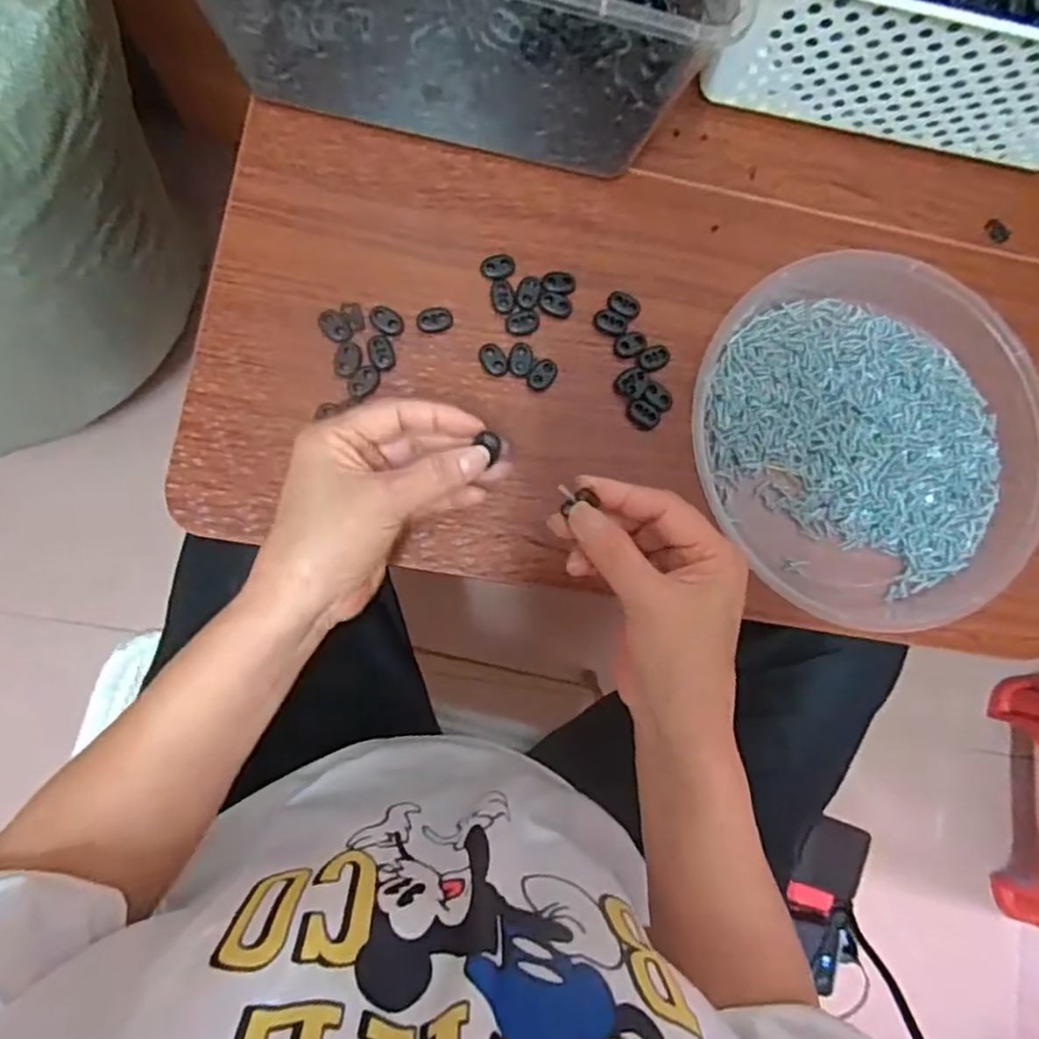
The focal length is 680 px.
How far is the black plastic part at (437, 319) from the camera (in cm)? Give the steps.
Opposite edges: (415, 321), (453, 321)
Physical span: about 2.4 cm
Apparent span = 453 - 415 = 38 px
Distance from the camera = focal length * physical span / apparent span = 680 * 2.4 / 38 = 42.9 cm
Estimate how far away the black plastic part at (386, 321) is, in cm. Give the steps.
Opposite edges: (369, 321), (403, 321)
Physical span: about 2.1 cm
Apparent span = 403 - 369 = 34 px
Distance from the camera = focal length * physical span / apparent span = 680 * 2.1 / 34 = 42.0 cm
